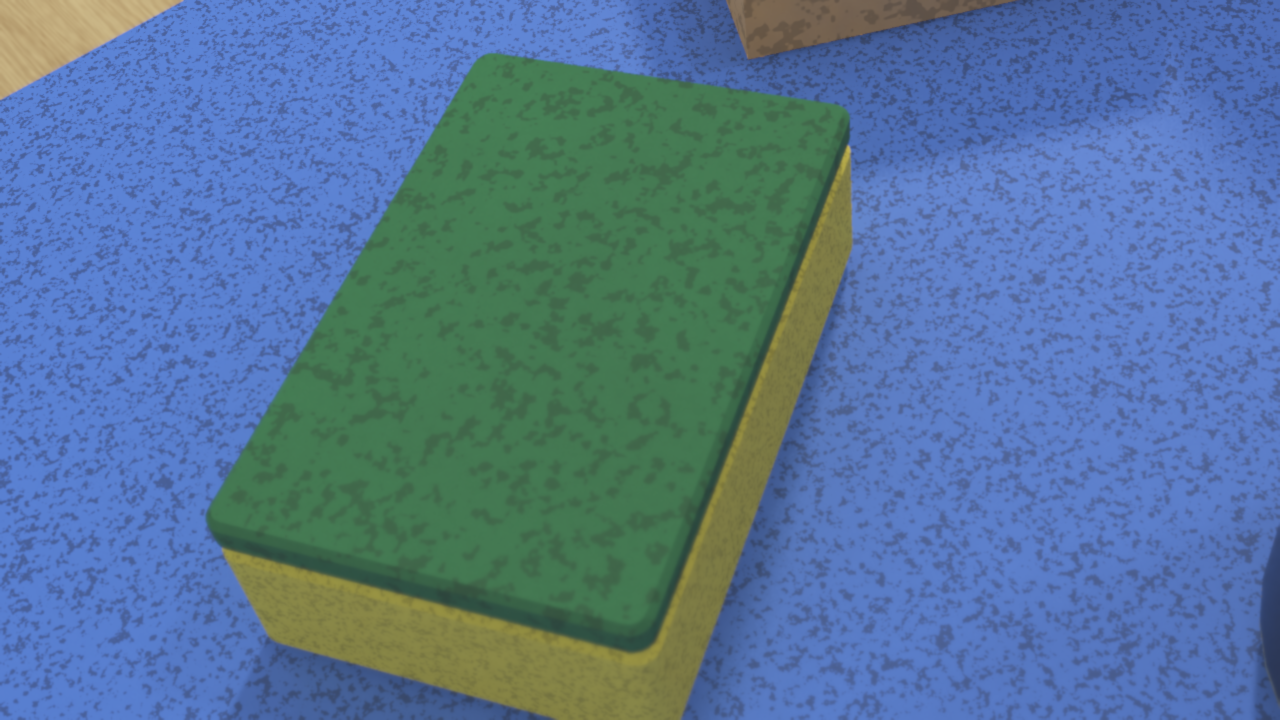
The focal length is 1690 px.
(1) Is it more than 40 cm from the camera to the sponge at (550, 391)? Write 1 for yes and 0 for no.
Solution: 0
(2) How far back from the lens is pixel (645, 151)? Answer in a sentence.
Solution: It's 24.9 cm away.
(3) Pixel (1044, 479) is how far from the camera? Answer in a sentence.
Solution: The depth is 24.1 cm.
